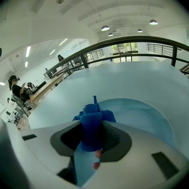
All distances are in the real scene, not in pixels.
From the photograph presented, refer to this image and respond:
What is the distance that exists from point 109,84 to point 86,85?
154 mm

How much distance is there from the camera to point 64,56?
4731mm

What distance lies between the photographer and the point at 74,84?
420 millimetres

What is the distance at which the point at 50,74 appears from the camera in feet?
4.542

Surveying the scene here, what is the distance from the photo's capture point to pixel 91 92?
0.286 m

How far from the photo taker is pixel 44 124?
0.655 feet

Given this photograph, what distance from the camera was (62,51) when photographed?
440.4 centimetres

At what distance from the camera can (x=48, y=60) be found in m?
4.206

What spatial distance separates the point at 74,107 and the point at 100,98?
120 millimetres

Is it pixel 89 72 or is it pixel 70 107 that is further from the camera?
pixel 89 72

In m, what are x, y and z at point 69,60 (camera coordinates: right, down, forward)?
(-0.486, -0.657, 0.903)

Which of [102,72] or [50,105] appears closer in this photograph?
[50,105]

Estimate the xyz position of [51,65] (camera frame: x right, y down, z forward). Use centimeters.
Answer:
(-479.9, -323.7, 470.6)

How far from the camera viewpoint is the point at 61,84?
548 millimetres

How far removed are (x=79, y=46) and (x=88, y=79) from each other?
5.847 meters

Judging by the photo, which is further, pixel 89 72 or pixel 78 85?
pixel 89 72

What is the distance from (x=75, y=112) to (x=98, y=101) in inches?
4.25
